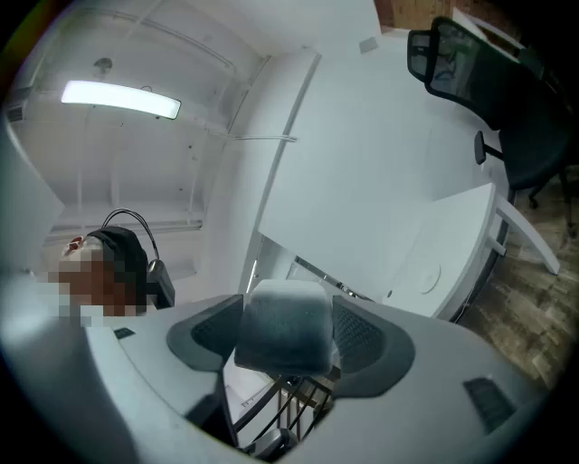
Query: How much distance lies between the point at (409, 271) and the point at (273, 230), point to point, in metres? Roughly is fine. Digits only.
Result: 1.3
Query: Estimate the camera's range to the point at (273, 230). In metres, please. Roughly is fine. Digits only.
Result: 1.5
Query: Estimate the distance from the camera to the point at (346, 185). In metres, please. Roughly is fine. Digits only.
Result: 1.1
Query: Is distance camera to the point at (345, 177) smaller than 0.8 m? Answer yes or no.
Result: no
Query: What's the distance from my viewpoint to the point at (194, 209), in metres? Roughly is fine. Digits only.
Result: 2.1
